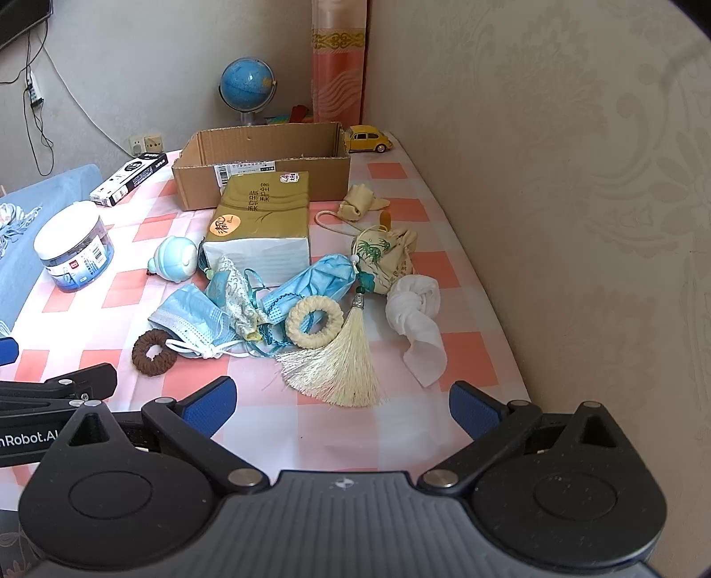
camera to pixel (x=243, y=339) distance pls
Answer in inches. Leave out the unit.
10.5
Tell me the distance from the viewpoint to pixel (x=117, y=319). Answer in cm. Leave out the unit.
28.3
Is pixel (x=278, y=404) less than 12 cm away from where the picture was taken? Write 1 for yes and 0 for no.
0
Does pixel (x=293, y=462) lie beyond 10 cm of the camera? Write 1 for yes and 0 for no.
1
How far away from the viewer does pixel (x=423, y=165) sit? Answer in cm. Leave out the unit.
48.2
